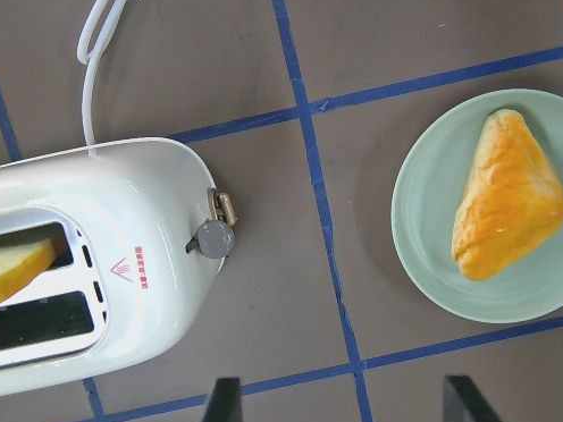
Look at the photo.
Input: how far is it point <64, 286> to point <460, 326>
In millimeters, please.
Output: 343 millimetres
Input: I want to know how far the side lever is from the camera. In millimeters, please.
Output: 413 millimetres
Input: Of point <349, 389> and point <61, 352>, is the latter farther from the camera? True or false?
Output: false
